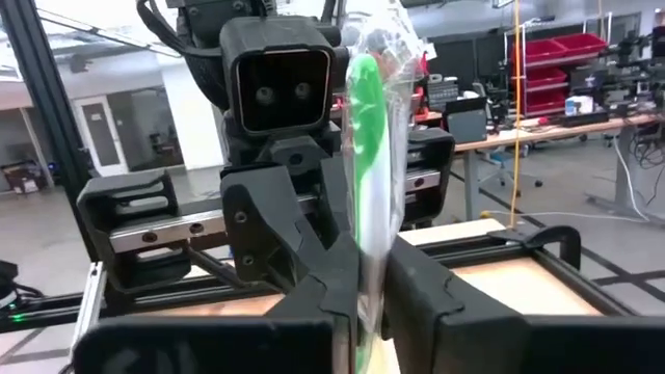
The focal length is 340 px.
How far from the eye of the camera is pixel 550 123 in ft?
7.303

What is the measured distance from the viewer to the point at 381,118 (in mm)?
85

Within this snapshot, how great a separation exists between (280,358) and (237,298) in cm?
59.7

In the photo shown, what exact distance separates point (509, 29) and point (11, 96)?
6677 mm

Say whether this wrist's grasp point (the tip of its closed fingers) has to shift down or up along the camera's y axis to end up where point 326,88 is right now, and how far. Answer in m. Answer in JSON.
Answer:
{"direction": "up", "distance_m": 0.068}

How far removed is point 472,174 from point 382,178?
101.35 inches

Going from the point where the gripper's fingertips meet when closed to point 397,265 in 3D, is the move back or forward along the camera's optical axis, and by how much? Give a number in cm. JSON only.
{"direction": "back", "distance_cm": 2.7}

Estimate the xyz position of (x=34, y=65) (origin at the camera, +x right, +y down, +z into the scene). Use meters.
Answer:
(-0.430, -0.177, 0.479)

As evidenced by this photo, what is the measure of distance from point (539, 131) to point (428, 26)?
3283 mm

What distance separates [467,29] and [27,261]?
5843 mm

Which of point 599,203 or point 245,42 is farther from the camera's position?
point 599,203

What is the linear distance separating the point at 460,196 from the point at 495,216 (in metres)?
0.478

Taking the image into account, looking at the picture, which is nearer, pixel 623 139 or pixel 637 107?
pixel 637 107

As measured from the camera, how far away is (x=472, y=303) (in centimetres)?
6.1

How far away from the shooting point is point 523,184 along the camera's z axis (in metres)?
3.420

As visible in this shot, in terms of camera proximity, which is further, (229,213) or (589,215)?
(589,215)

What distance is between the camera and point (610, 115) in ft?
6.958

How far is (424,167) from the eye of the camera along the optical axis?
194 mm

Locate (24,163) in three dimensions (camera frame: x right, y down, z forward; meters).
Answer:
(-4.409, -0.361, 4.733)

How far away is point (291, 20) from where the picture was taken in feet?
0.536

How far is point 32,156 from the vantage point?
4766 mm

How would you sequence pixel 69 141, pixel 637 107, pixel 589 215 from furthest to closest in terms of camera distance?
pixel 589 215
pixel 637 107
pixel 69 141

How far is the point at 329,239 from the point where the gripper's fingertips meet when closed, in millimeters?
45

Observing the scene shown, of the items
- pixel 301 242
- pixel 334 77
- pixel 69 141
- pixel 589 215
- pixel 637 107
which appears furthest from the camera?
pixel 589 215

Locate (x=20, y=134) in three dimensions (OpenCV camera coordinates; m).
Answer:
(-4.413, -0.766, 4.677)

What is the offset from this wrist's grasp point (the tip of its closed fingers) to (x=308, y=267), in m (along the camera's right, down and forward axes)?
(-0.020, 0.010, 0.013)

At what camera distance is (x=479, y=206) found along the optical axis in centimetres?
306.4
